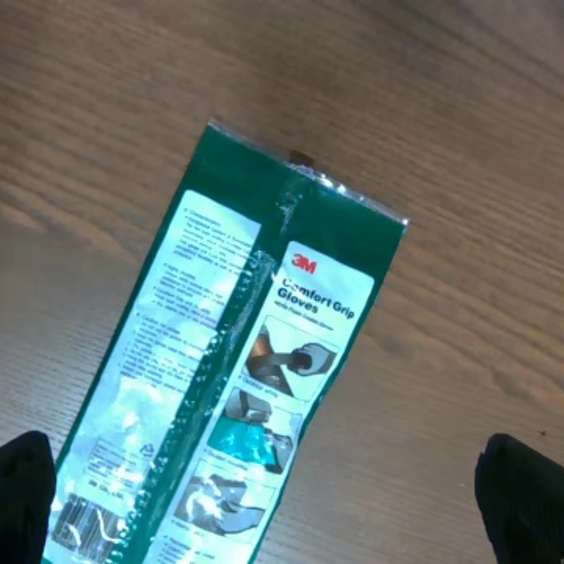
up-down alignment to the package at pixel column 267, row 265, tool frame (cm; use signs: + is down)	5
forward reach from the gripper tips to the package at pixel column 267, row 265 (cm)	21
